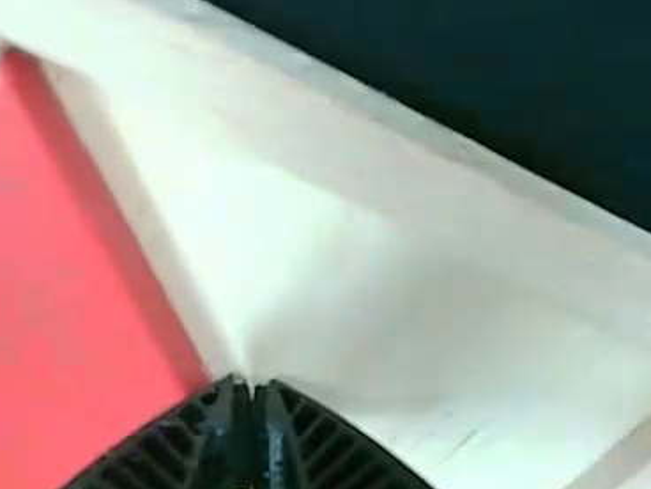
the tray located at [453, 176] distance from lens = 105 mm
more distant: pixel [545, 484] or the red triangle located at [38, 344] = Pixel [545, 484]
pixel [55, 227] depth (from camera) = 109 mm
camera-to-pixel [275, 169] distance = 111 mm
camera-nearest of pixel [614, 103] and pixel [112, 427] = Pixel [614, 103]
